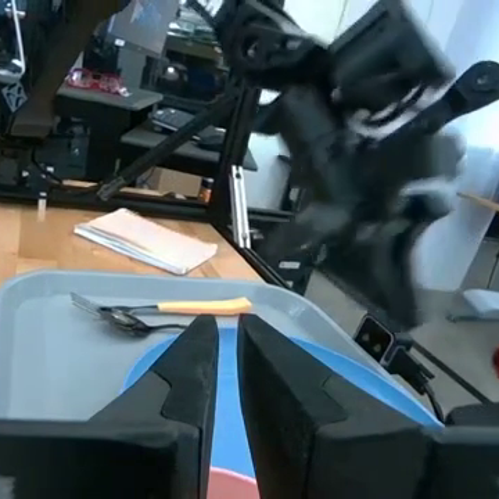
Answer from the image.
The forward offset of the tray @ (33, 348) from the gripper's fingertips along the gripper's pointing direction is 25.2 cm.
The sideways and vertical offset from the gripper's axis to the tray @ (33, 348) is 14.5 cm to the left and 16.2 cm down.
